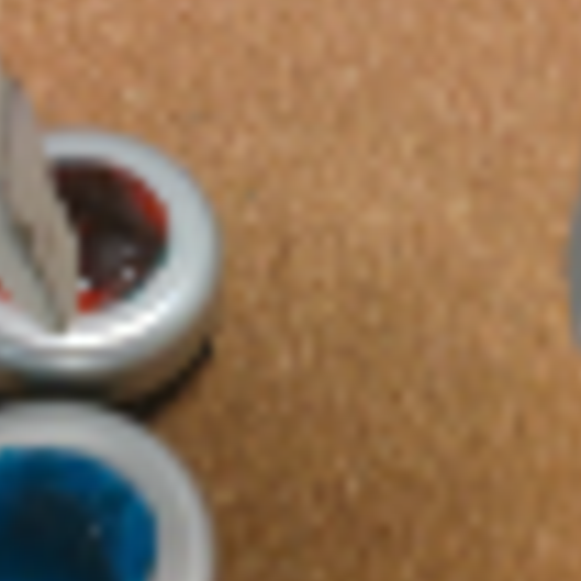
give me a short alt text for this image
Two round containers on a brown surface
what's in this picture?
A blurry close-up of two round silver-rimmed containers, one dark and red inside and one blue inside, on a brown speckled surface, with a grey finger-like piece at the left.
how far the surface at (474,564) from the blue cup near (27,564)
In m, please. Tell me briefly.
The distance separating the surface at (474,564) and the blue cup near (27,564) is roughly 0.11 meters.
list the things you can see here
A silver-rimmed container with a dark and red inside, a pale-rimmed container with a blue inside, a grey gripper-like finger, a sliver of something grey at the right edge, and a brown speckled surface.
